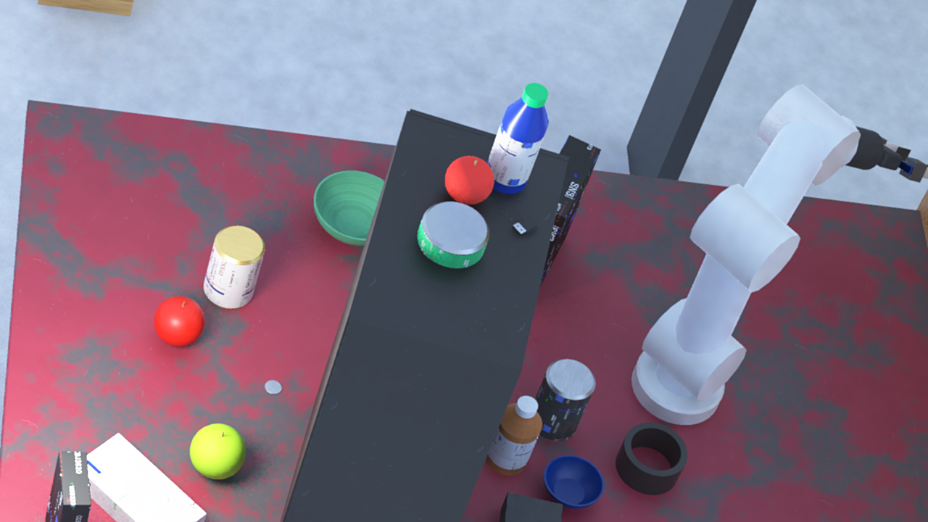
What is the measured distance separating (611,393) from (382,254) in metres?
0.845

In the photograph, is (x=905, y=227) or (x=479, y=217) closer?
(x=479, y=217)

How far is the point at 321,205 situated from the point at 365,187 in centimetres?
8.0

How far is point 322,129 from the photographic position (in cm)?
521.8

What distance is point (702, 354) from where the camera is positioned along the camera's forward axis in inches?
157.14

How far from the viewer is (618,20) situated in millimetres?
5606

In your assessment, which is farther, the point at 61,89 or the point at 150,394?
the point at 61,89

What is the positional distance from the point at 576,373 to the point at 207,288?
0.555 metres

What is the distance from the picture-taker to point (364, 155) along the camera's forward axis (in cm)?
428.4

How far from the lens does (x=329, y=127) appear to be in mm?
5224

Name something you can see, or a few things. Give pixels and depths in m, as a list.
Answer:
- bowl [348,204]: 4.204 m

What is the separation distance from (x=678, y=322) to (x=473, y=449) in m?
0.689

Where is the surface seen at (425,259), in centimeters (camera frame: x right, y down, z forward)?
(-4.7, -0.1, 334.6)

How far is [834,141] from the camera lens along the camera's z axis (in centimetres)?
404.9

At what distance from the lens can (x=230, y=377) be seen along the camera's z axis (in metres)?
3.944

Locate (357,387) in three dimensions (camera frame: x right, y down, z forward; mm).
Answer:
(-130, 155, 3348)

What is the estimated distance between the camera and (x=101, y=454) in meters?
3.759
